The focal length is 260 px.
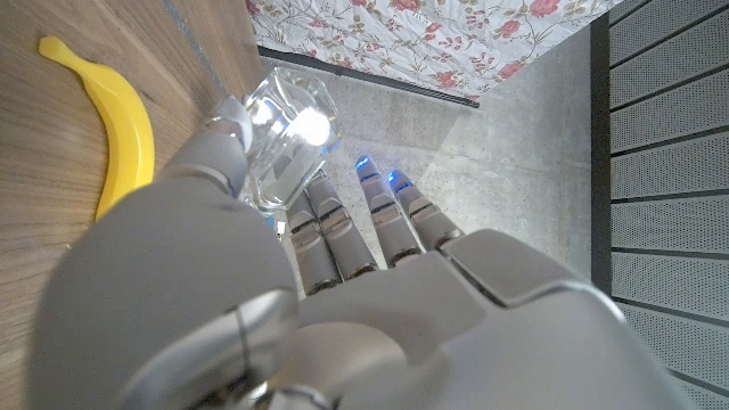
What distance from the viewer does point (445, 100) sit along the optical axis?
103.5cm

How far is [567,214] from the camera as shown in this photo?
118.4 cm

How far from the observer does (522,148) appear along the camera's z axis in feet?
3.73

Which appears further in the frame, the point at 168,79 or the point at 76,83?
the point at 168,79

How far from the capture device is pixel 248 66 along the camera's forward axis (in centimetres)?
70.3

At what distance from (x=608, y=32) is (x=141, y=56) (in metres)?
1.76

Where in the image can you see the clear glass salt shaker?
(292, 129)

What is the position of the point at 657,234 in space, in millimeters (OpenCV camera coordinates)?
(1160, 83, 991)

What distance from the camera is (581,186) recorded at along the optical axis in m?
1.21

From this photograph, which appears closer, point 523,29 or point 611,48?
point 523,29

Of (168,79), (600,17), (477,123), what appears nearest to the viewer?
(168,79)

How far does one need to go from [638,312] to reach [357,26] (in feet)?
4.75

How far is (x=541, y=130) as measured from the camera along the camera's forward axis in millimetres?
1167

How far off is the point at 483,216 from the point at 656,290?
677mm

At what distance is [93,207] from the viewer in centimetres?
24.4

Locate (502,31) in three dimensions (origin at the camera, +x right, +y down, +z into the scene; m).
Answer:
(0.368, -0.421, 0.651)

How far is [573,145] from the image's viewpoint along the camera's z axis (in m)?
1.20

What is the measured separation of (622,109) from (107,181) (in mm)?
1694
